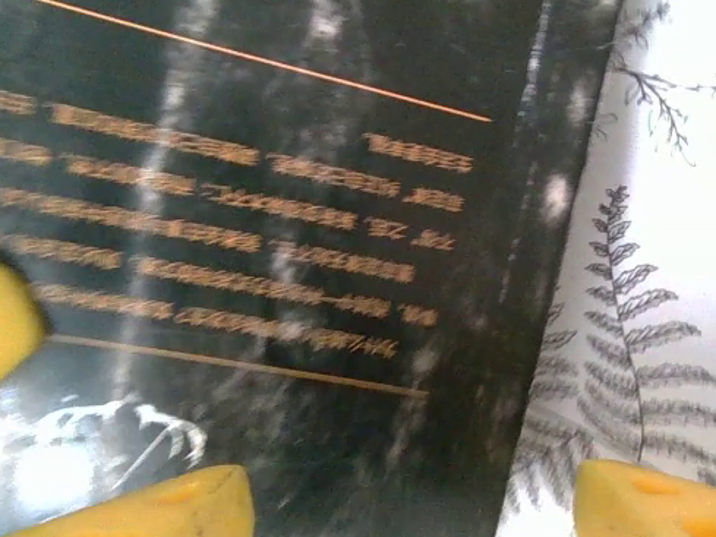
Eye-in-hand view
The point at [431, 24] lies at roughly 10.7 centimeters from the camera.
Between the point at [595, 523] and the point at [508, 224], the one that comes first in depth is the point at [595, 523].
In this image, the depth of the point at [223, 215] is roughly 10.4 centimeters.
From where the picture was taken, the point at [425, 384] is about 11.3 centimeters away.
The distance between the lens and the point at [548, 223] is 11.4 centimeters.
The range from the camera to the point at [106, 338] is 10.4 centimeters.
